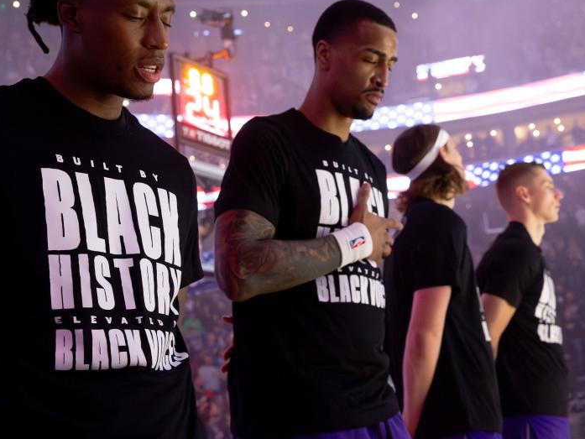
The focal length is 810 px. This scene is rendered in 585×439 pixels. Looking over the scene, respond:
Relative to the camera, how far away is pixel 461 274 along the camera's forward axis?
3.12m

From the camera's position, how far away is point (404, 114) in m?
25.1

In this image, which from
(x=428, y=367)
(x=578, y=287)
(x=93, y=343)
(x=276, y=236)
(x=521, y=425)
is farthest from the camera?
(x=578, y=287)

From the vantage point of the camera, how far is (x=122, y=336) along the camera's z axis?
1.52 meters

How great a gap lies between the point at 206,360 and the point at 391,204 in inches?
388

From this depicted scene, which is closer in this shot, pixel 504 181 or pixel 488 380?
pixel 488 380

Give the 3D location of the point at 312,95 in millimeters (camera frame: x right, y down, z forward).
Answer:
(66, -408, 2657)

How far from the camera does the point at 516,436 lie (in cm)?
374

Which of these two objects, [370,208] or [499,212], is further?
[499,212]

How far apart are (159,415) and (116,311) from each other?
0.22 m

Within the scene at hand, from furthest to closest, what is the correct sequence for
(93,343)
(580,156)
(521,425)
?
(580,156)
(521,425)
(93,343)

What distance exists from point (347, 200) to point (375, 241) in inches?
7.3

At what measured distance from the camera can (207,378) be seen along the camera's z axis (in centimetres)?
1363

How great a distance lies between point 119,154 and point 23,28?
2354cm

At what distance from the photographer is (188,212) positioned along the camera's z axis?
1.84 meters

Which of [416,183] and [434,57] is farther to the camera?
[434,57]

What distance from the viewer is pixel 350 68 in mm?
2585

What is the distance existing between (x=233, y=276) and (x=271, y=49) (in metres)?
26.6

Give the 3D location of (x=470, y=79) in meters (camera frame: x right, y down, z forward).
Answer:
(5.76, -4.54, 26.05)

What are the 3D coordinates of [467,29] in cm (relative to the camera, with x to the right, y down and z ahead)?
(609, -658, 2794)

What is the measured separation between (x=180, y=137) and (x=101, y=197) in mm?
10163

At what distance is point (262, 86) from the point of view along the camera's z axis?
88.1 ft

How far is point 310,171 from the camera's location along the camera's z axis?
2.38 metres
